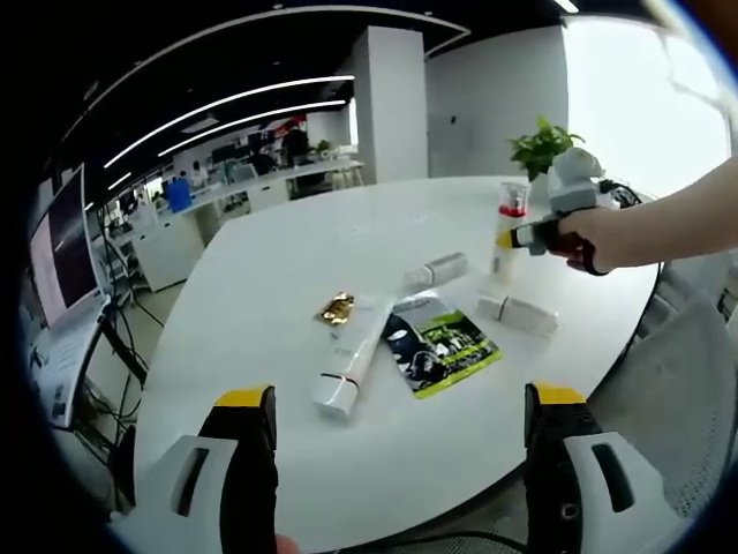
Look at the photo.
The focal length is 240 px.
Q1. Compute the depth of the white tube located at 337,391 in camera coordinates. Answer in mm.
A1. 217

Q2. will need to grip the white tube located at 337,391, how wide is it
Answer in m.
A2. 0.044

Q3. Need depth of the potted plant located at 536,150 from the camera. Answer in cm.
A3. 77.9

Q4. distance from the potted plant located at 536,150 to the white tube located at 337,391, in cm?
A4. 108.7

